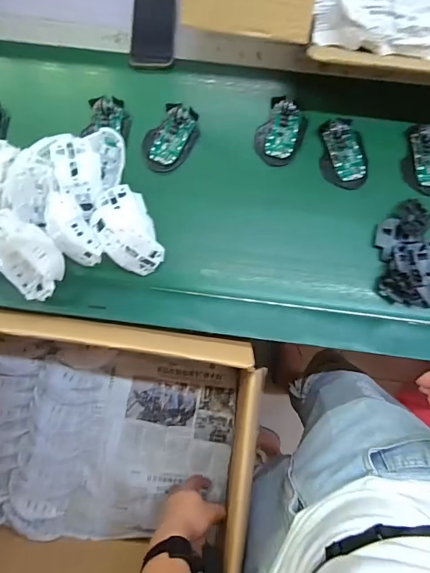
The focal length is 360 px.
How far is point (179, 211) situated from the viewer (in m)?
0.555

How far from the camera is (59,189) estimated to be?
501 millimetres

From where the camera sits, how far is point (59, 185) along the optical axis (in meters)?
0.496

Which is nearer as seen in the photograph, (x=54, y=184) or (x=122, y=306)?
(x=54, y=184)

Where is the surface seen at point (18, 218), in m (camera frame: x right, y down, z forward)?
(-0.279, -0.099, 0.515)

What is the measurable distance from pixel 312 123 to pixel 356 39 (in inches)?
4.83

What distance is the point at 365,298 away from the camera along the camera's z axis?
21.17 inches

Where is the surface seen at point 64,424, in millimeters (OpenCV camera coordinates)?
(-273, 250, 681)

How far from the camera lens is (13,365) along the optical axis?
68.1 cm

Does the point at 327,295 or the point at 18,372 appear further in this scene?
the point at 18,372

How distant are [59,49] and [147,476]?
784mm

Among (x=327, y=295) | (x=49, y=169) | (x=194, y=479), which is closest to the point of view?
(x=49, y=169)

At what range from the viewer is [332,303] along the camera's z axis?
540mm

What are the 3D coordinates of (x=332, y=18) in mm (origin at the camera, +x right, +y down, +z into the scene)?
(165, -375, 480)

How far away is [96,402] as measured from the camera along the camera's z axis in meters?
0.716

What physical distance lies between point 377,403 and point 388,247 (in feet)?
0.763

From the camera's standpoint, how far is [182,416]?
2.345ft

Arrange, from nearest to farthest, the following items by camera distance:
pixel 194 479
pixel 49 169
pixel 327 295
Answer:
pixel 49 169
pixel 327 295
pixel 194 479

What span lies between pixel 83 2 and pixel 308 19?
428 mm

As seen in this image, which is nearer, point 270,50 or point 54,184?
point 54,184

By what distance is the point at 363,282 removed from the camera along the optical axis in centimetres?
54.0

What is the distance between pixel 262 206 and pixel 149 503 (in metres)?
0.580

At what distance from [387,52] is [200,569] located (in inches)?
29.20
